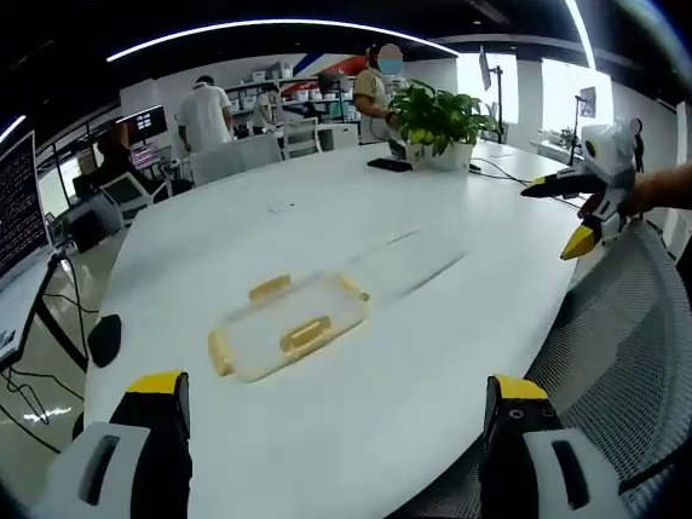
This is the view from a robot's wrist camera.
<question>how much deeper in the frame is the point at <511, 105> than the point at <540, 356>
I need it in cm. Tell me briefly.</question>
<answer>It's 365.4 cm deeper.</answer>
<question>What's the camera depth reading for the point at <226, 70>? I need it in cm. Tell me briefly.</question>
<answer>Looks like 420.6 cm.</answer>
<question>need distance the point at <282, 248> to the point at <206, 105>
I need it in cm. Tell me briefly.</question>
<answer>Close to 238.9 cm.</answer>
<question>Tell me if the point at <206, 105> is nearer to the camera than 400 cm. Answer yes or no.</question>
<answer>Yes</answer>
